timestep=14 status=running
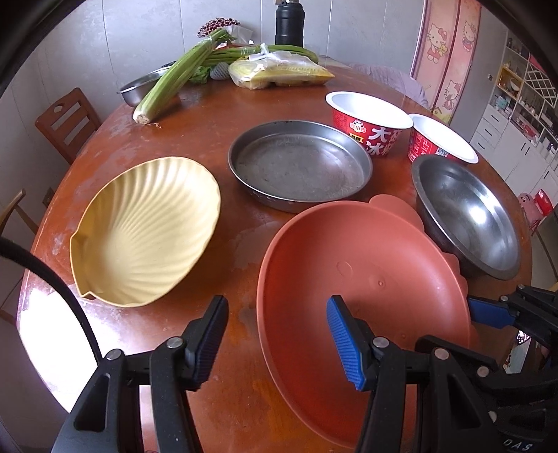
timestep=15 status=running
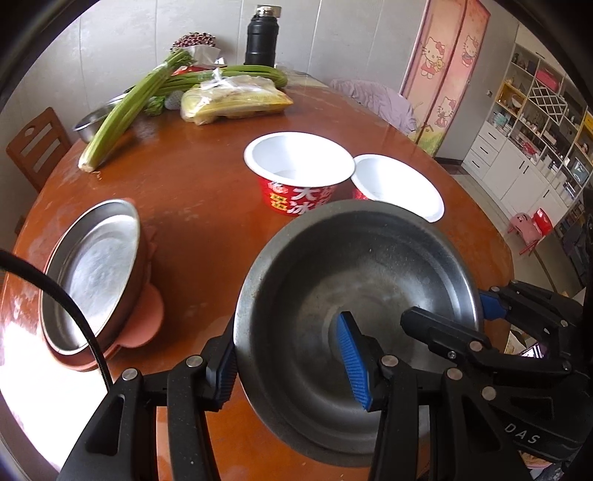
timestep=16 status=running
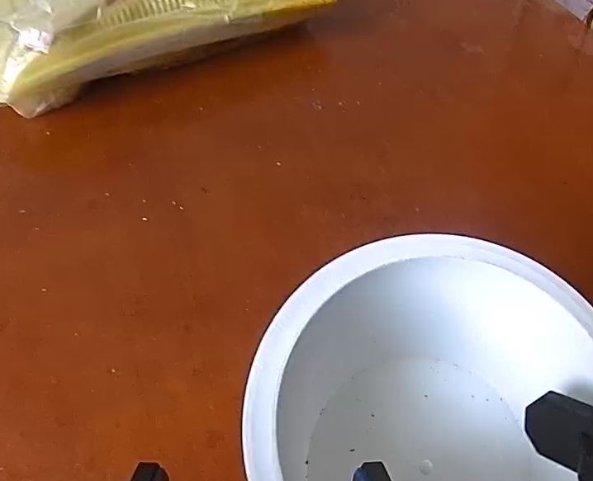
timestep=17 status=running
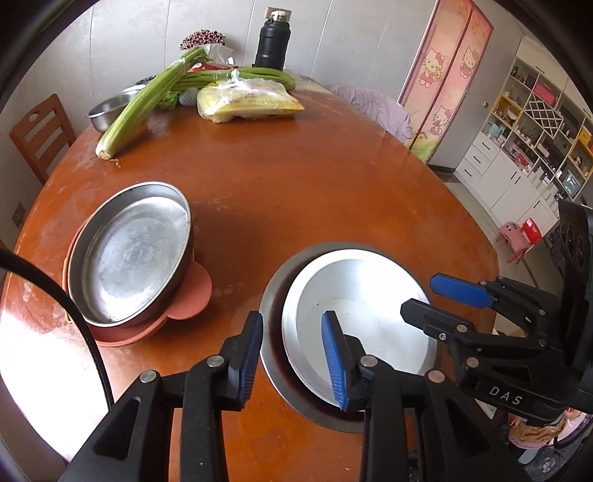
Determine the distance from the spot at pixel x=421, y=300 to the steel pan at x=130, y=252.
0.242 metres.

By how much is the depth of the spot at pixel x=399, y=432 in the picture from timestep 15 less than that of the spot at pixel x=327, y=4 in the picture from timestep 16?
0.238 metres.

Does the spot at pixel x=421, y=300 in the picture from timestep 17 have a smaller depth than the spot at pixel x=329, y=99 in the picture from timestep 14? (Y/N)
Y.

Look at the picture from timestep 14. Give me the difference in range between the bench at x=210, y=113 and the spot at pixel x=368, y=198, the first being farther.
0.122 metres.

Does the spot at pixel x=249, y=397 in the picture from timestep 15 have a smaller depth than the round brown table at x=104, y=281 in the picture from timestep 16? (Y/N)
Y.

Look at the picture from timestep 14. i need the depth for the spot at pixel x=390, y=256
0.142 metres.

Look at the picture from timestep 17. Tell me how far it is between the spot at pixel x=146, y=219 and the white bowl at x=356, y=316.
0.202 metres.

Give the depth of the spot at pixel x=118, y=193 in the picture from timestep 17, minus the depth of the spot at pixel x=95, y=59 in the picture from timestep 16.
-0.065 metres.

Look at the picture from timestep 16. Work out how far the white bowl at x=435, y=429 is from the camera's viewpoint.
0.149 metres.

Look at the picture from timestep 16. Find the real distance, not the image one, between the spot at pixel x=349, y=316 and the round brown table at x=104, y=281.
0.103 metres.

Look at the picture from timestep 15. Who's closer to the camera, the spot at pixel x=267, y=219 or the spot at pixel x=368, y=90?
The spot at pixel x=267, y=219.

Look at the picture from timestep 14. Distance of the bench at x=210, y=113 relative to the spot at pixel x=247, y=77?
0.122 metres.

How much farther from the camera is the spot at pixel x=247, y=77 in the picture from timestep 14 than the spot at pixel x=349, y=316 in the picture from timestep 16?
0.215 metres.

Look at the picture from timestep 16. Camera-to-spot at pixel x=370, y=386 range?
0.156 metres.

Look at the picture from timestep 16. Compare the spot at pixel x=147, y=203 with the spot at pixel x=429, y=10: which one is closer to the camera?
The spot at pixel x=147, y=203.

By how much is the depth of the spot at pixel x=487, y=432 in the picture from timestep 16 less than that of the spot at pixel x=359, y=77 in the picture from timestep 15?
0.877 metres.

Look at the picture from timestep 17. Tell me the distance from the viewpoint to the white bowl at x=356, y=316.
0.166 metres.

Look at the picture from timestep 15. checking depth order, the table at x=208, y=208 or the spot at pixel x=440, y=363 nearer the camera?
The spot at pixel x=440, y=363.

